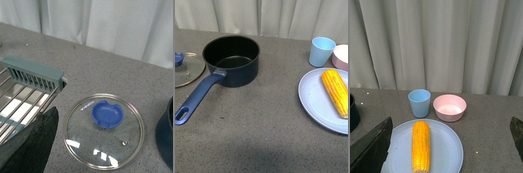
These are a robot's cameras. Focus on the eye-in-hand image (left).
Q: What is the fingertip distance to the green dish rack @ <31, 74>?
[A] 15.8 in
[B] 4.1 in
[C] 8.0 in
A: A
